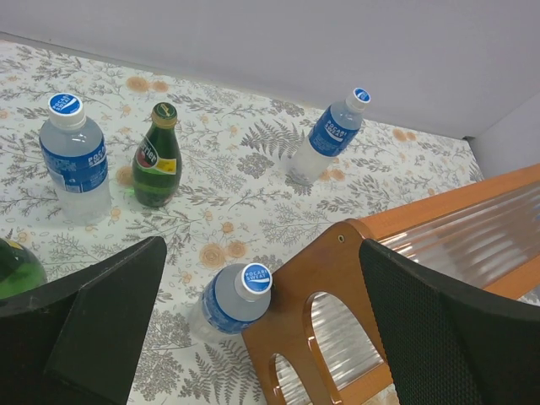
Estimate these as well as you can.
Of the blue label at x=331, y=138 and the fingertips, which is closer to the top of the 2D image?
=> The blue label at x=331, y=138 is nearer the top of the 2D image than the fingertips.
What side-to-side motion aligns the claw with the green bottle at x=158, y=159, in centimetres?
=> It comes to 13.2 centimetres left.
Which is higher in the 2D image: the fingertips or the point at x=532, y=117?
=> The point at x=532, y=117 is higher in the 2D image.
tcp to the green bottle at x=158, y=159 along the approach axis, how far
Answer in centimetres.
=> 22.6 centimetres ahead.
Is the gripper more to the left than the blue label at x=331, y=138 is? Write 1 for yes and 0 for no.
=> 1
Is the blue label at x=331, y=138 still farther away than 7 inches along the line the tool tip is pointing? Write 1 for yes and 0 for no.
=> 1
